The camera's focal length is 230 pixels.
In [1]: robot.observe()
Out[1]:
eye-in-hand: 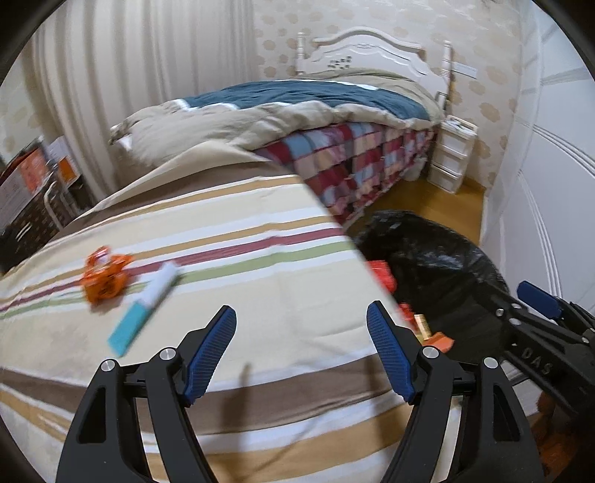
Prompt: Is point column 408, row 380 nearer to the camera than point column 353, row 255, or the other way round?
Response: point column 408, row 380

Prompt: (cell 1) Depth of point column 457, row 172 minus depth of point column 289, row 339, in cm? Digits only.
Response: 119.6

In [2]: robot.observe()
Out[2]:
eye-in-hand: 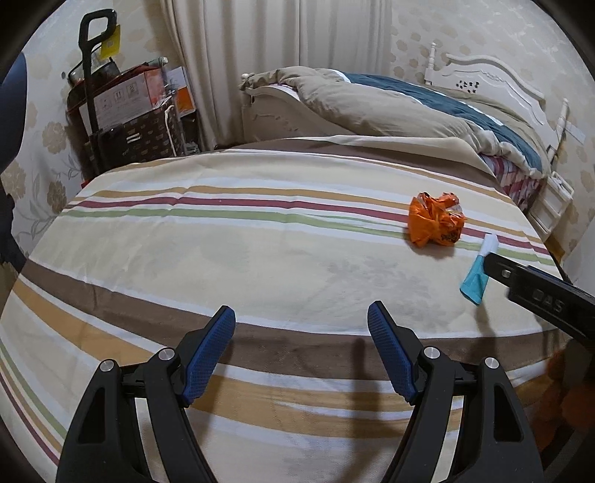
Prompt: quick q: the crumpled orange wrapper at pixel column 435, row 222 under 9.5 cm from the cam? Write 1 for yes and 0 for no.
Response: 0

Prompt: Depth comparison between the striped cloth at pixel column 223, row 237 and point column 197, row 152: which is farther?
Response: point column 197, row 152

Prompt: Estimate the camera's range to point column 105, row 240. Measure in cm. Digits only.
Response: 18.0

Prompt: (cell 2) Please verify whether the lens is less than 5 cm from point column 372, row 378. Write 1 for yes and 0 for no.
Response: 0

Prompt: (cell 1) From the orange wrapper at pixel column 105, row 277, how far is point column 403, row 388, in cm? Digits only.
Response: 22.0

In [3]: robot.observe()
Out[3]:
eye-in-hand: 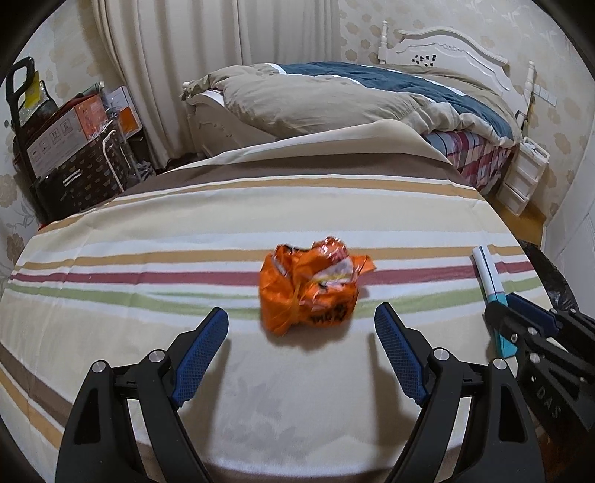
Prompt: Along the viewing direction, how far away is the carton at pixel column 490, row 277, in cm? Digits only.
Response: 12.8

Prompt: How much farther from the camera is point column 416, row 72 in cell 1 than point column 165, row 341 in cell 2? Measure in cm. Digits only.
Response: 113.7

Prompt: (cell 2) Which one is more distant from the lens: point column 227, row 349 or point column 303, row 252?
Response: point column 303, row 252

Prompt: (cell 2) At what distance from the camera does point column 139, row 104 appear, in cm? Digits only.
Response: 58.8

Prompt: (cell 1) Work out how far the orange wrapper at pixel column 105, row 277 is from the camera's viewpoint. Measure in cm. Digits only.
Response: 14.3

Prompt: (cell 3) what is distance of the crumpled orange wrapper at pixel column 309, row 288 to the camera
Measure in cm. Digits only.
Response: 10.7

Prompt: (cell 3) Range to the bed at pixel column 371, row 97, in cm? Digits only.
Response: 30.4

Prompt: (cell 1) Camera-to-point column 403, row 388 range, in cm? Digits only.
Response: 6.5

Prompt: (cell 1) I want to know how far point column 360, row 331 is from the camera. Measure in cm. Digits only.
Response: 14.2

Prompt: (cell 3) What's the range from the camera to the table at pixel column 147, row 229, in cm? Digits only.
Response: 18.4

